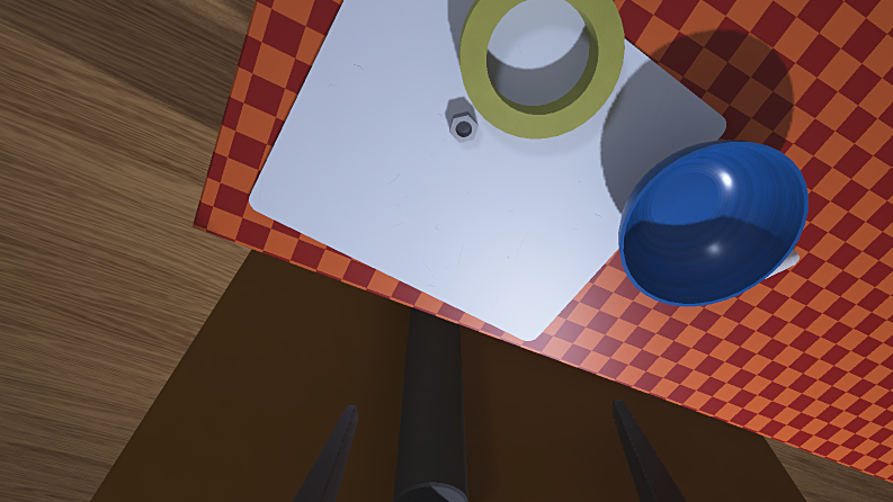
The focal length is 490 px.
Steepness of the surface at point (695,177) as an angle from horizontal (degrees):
1°
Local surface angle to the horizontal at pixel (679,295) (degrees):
75°
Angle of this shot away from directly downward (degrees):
32°
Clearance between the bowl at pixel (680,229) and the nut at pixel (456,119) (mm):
125 millimeters
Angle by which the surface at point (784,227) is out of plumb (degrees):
18°
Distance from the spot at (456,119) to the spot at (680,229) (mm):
219 millimeters
